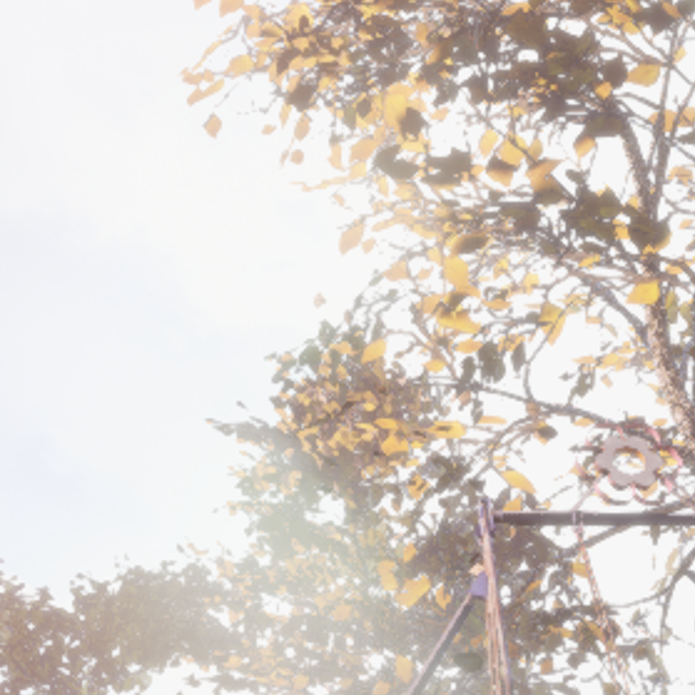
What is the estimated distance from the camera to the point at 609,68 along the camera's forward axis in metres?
21.0

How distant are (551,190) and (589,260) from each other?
265 centimetres

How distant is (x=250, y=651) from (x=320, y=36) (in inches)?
1267

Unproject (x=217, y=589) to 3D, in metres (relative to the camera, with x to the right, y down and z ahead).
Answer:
(-7.20, 13.10, 41.66)

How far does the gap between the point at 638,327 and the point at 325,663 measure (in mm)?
22560

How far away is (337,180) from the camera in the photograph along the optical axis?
99.0ft

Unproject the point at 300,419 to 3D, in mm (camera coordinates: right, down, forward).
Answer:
(-3169, 4469, 47748)

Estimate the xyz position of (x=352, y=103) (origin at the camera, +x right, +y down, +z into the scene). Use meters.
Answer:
(-0.05, -6.72, 22.82)

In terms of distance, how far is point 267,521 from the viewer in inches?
1494

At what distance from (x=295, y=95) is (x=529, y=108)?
6332 millimetres

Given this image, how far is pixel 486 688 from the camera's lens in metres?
41.8

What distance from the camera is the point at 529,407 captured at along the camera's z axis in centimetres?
1917

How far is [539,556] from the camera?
41.8m

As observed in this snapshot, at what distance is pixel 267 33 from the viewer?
2111 centimetres

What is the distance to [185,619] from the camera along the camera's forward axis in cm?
4420

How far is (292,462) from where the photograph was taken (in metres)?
49.1

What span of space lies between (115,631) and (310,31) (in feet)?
106
